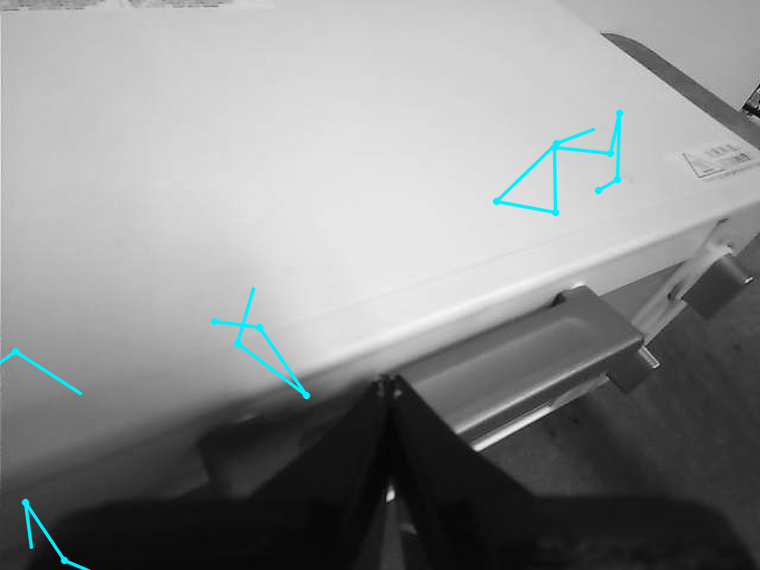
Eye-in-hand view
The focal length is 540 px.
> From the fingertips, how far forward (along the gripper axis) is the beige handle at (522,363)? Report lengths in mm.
Approx. 33mm.
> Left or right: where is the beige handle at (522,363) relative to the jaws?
Right.
